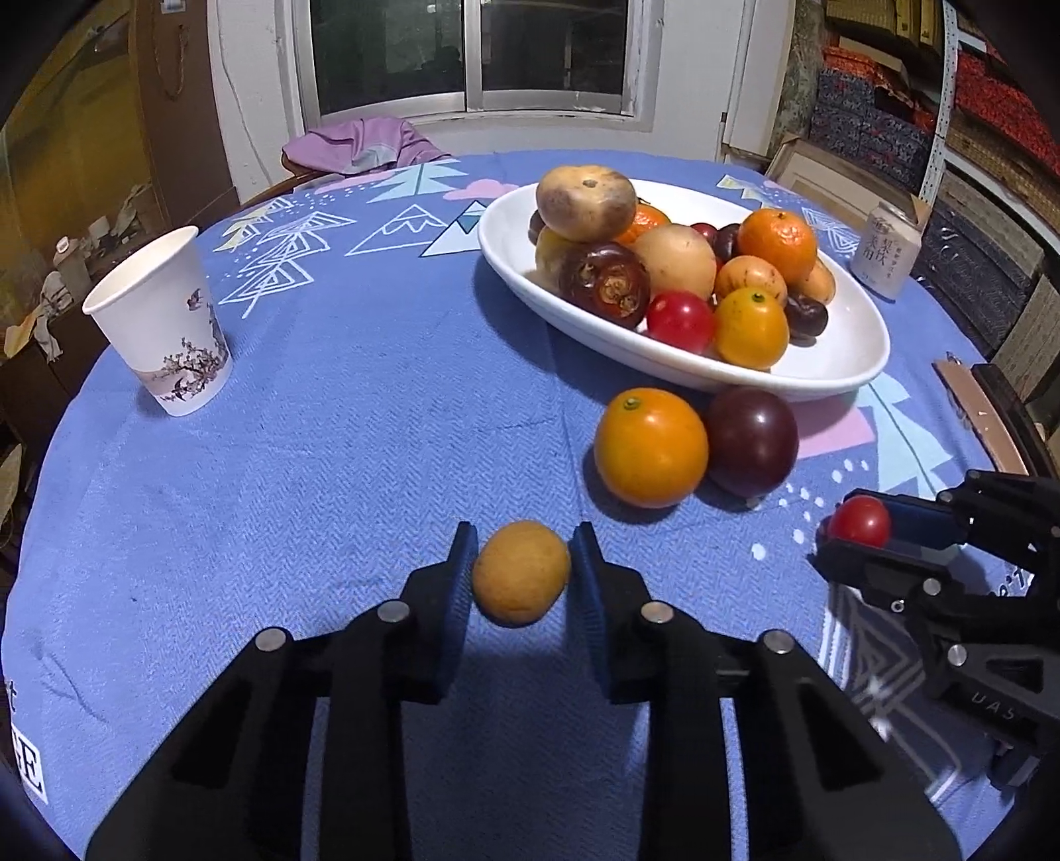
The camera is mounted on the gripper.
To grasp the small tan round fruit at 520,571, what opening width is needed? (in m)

0.025

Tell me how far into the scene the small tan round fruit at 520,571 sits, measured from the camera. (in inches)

4.0

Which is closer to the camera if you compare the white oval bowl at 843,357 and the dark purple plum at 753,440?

dark purple plum

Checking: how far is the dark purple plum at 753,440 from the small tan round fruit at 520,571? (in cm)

8.3

